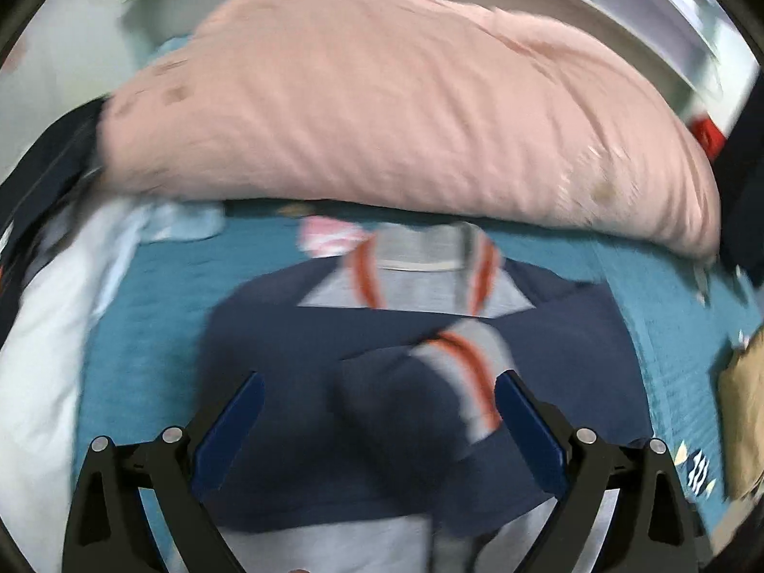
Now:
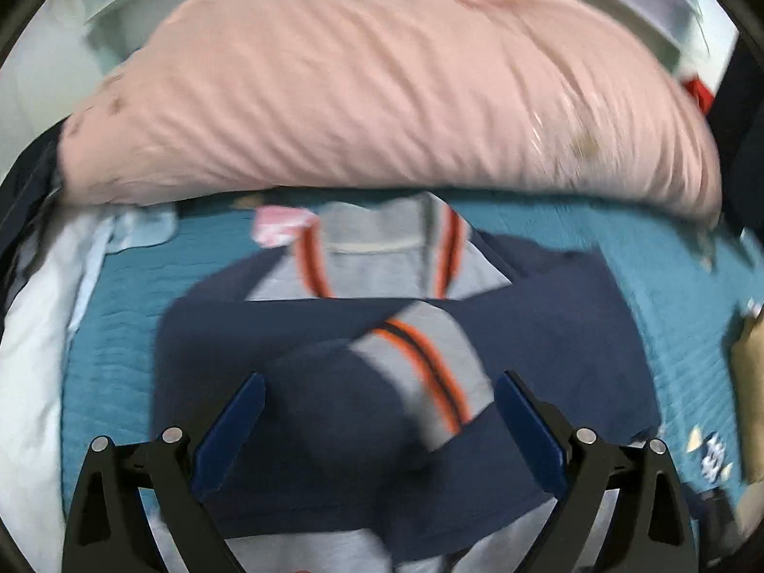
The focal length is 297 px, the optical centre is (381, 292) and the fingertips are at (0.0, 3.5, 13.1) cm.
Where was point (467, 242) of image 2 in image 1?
[499, 269]
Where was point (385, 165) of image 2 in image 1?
[436, 194]
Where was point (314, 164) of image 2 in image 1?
[374, 185]
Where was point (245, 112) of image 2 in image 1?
[315, 125]
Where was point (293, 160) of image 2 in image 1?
[355, 179]
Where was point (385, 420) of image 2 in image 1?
[438, 418]
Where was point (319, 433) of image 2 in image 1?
[378, 429]
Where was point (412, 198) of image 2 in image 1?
[452, 224]
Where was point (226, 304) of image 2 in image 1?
[280, 307]
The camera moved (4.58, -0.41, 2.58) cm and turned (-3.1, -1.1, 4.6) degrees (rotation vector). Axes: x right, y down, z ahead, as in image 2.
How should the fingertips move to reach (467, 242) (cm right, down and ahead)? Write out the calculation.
In image 1: (499, 269)
Lens distortion: too large to triangulate
Estimated depth ~ 25.8 cm
Right of the camera ~ 7.8 cm
Down from the camera ~ -4.5 cm
From the fingertips = (right, down, depth) - fingertips = (7.8, -4.5, 25.8) - (0.0, 3.5, 13.1) = (7.8, -8.0, 12.7) cm
Between the fingers? no
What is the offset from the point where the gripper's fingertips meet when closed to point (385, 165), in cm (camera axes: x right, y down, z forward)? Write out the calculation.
In image 1: (436, 194)
Lens distortion: small
With the camera's turn undone = (436, 194) rotated by (3.1, 1.1, -4.6) degrees = (434, 171)
Shift in x = 434 - 385 = 49 px
Pixels from centre = 434 - 381 = 53 px
Depth = (focal length * move right - pixels from centre * move ahead) / shift = (297 * 4.58 - 53 * 2.58) / 49 = (1360.26 - 136.74) / 49 = 1223.52 / 49 = 25.0 cm
Right of the camera ~ 0.4 cm
Down from the camera ~ -11.4 cm
From the fingertips = (right, down, depth) - fingertips = (0.4, -11.4, 25.0) - (0.0, 3.5, 13.1) = (0.4, -14.9, 11.9) cm
Between the fingers? no
